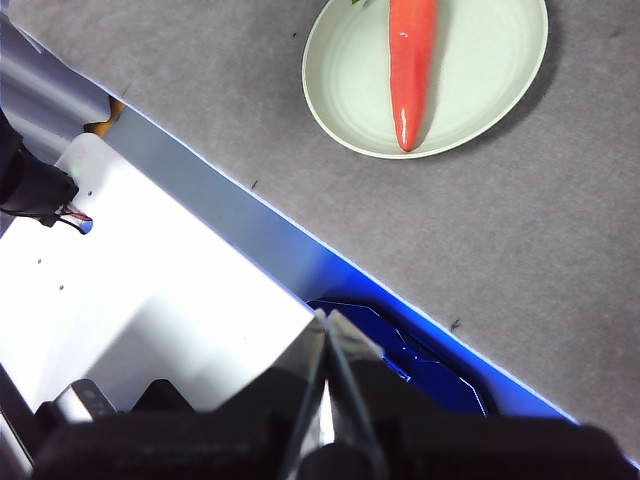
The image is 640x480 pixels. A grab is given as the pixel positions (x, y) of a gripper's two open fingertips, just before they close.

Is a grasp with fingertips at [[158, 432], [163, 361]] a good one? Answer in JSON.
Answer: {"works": true}

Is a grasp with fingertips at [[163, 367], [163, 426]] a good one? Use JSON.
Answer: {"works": true}

